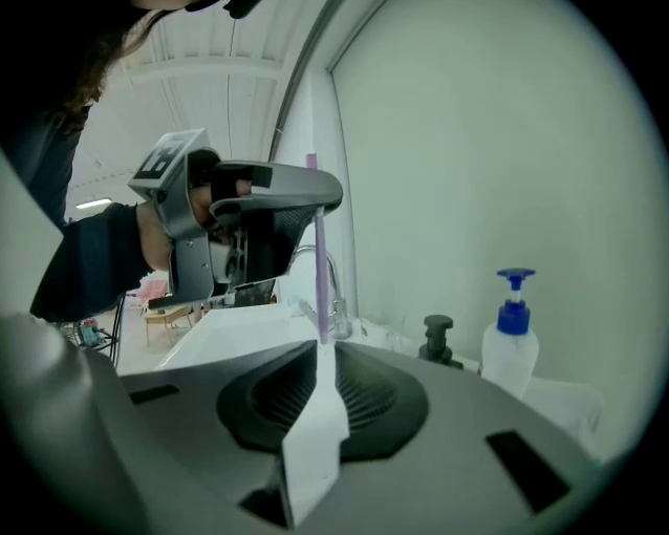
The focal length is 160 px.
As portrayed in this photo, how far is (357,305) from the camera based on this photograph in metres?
0.747

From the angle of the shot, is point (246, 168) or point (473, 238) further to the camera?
point (473, 238)

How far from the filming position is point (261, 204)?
111 mm

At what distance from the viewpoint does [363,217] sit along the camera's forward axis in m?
0.681

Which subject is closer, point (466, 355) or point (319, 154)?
point (466, 355)

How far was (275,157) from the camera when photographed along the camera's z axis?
6.573ft

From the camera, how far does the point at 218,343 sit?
1.425 ft

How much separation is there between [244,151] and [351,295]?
9.014 ft

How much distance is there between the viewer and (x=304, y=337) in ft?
1.604

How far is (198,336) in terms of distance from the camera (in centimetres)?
45.0

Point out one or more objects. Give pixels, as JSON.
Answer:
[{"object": "handle", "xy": [319, 272]}]

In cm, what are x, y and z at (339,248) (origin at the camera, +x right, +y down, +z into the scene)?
(2.2, -9.0, 72.8)

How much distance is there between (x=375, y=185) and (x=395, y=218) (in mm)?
183

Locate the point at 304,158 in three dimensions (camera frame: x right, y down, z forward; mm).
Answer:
(-174, -638, 814)

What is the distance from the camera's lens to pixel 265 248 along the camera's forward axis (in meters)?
0.151

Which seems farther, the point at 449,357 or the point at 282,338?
the point at 282,338

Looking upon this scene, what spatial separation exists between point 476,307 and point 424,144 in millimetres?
495

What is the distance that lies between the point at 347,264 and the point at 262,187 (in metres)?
0.649
